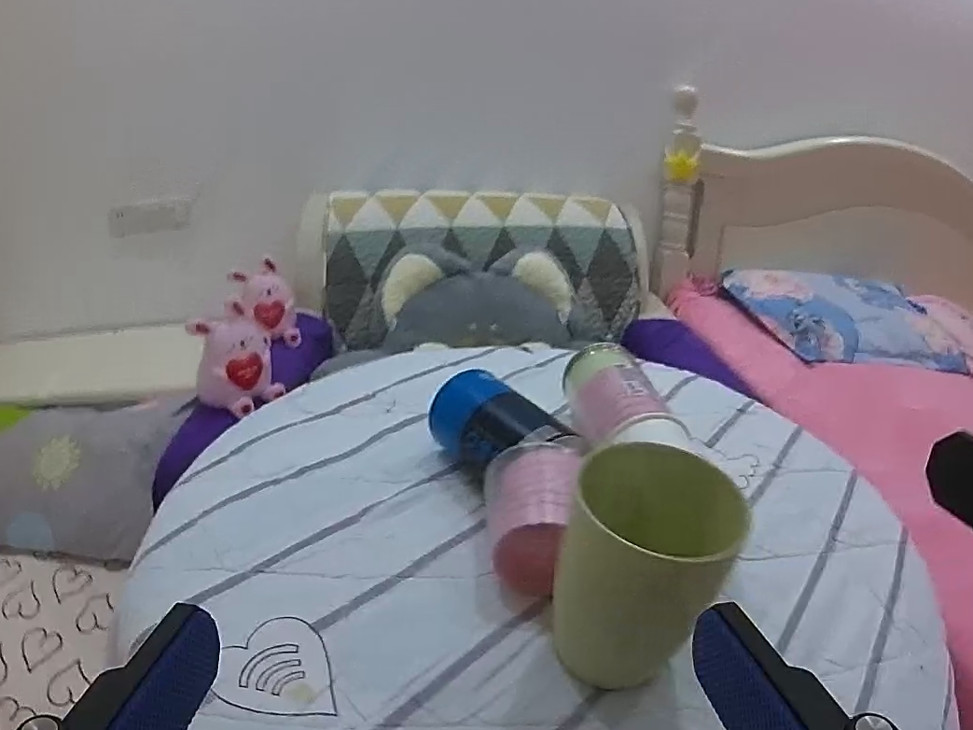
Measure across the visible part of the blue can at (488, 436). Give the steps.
Actual size ≈ 6.3 cm
Opposite edges: (466, 470), (518, 393)
Apparent size = √((518 - 466)² + (470 - 393)²) = 93 px
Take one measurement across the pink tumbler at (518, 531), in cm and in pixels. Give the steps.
Actual size ≈ 8.9 cm
Opposite edges: (506, 589), (539, 440)
Apparent size = √((539 - 506)² + (589 - 440)²) = 153 px
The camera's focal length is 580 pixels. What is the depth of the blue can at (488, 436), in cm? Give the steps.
Depth = focal length × actual size / apparent size = 580 × 6.3 / 93 = 39.3 cm
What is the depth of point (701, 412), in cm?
49.6
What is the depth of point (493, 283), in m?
1.04
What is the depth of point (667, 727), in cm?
23.3
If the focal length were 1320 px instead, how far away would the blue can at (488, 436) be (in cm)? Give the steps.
Depth = focal length × actual size / apparent size = 1320 × 6.3 / 93 = 89.4 cm
